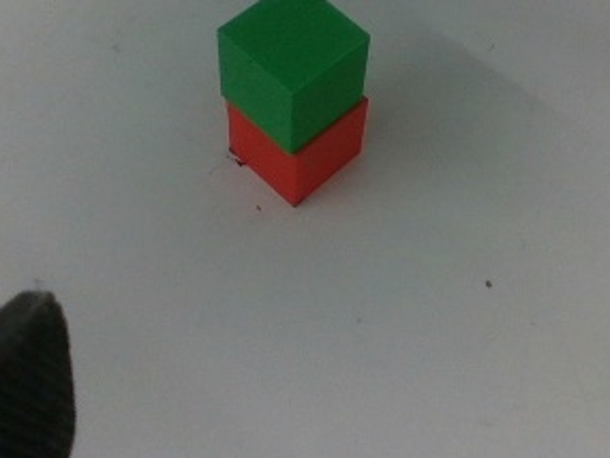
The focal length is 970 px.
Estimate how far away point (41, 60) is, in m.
0.539
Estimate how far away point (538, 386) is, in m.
0.454
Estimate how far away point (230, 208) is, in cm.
49.6
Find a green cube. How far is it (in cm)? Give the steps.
Position in the image: (292, 46)
Edge pixels: (240, 14), (345, 109)
Size in the image = √((345 - 240)² + (109 - 14)²) = 142 px
True size ≈ 6.9 cm
Depth = focal length · true size / size in the image = 970 · 6.9 / 142 = 47.1 cm
